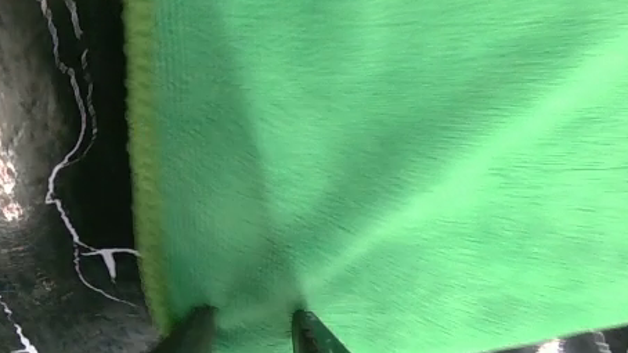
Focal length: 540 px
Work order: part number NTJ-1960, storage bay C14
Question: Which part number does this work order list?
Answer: The part number listed is NTJ-1960.

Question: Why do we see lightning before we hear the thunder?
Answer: Light travels much faster than sound, so the flash reaches us first.

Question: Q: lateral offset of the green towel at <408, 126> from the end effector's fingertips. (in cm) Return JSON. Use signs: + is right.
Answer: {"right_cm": 3.9}

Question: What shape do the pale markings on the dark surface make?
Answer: Thin, jagged, branching lines

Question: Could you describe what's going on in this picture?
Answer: A piece of soft fabric with a stitched edge lies on a dark, shiny surface with pale veins, a bit like marble. The view is very close up, and two dark tips, probably the gripper's, poke in at the bottom. Soft shadows and a fold or crease run across the cloth.

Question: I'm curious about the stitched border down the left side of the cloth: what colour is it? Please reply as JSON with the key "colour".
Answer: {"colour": "yellow-green"}

